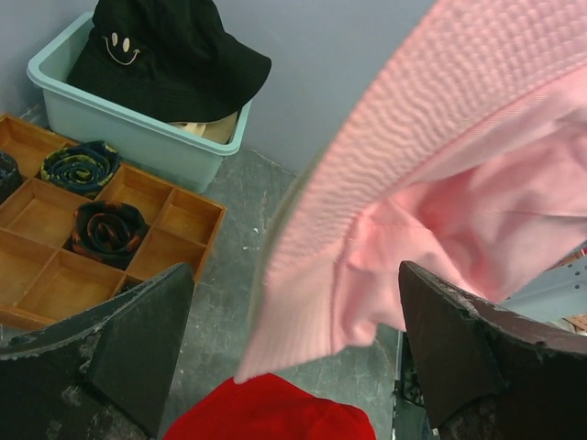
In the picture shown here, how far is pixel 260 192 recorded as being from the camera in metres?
0.717

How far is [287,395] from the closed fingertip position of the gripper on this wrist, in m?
0.259

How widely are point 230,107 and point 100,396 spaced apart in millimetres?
559

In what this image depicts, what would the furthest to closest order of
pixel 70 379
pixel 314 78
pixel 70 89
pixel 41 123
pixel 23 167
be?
pixel 314 78, pixel 41 123, pixel 23 167, pixel 70 89, pixel 70 379

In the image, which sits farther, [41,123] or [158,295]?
[41,123]

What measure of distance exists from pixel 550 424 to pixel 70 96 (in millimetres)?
570

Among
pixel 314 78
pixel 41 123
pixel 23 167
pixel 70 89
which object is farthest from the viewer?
pixel 314 78

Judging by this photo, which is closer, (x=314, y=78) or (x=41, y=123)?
(x=41, y=123)

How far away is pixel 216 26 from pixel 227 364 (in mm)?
491

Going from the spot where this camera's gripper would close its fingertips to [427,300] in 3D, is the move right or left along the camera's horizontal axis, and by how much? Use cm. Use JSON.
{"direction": "right", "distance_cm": 4.3}

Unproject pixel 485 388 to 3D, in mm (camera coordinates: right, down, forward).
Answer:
(42, 38, 79)

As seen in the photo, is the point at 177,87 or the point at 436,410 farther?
the point at 177,87

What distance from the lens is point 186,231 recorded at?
1.888 feet

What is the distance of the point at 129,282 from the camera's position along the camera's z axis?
459 mm

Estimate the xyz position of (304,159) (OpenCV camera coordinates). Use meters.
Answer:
(0.013, -0.134, 0.796)

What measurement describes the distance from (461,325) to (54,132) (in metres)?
0.634

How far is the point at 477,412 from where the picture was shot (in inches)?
3.28

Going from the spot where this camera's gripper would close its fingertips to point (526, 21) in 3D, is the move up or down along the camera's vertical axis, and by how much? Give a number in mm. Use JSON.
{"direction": "up", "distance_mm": 86}

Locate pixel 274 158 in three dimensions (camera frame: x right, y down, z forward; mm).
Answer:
(-54, -135, 790)

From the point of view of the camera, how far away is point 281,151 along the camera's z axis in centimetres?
79.5

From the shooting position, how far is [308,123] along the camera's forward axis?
0.735 m

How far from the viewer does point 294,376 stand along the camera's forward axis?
20.92 inches

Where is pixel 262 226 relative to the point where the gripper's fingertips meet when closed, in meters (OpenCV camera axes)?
(-0.065, -0.005, 0.520)

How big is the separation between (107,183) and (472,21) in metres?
0.519

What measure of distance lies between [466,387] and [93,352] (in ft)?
0.288

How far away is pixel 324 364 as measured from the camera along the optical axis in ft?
1.851

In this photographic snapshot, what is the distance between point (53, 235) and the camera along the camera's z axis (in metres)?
0.466
